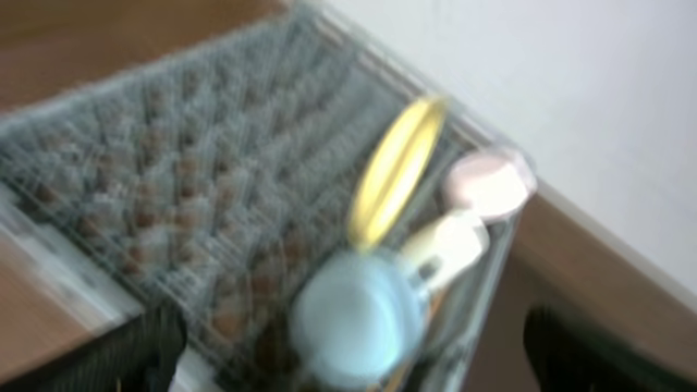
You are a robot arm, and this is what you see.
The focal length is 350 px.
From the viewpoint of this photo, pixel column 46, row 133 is 367 mm away.
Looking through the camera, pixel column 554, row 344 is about 79 mm away.
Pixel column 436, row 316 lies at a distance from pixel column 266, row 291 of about 200 mm.
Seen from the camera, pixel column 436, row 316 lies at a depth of 419 mm.
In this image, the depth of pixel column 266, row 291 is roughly 376 mm.
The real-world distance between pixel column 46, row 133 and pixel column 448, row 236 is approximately 439 mm.
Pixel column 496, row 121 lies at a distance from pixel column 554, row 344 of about 658 mm.
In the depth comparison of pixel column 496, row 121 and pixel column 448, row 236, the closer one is pixel column 448, row 236.
